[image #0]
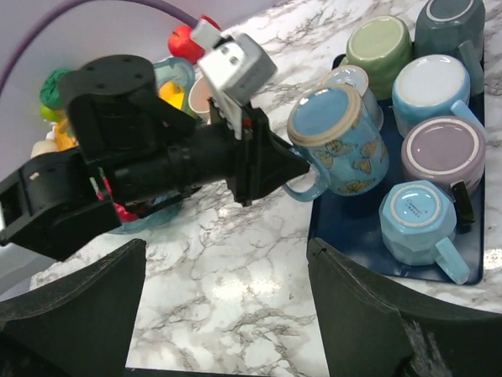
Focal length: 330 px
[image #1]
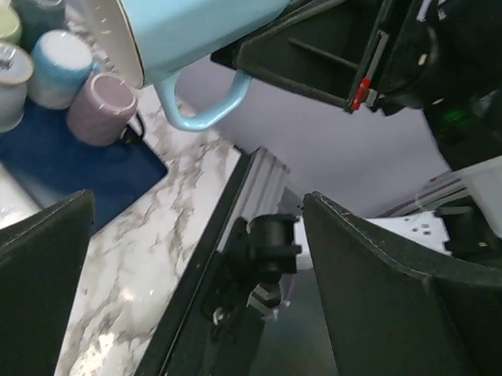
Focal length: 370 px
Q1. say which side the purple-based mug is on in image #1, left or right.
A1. left

